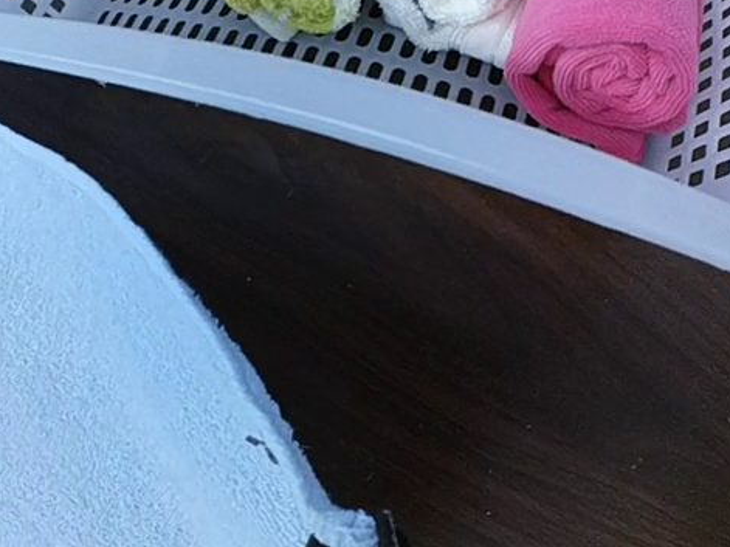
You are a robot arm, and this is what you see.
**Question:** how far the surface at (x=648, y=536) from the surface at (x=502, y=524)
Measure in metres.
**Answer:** 0.063 metres.

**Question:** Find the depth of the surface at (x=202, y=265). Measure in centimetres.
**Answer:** 19.9 centimetres.

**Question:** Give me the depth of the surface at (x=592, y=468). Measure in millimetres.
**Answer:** 177 millimetres.

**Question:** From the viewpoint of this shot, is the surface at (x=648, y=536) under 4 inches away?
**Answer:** Nope.

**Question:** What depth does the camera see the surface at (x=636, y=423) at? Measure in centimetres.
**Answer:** 17.9 centimetres.

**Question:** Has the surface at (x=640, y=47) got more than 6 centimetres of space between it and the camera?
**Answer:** Yep.

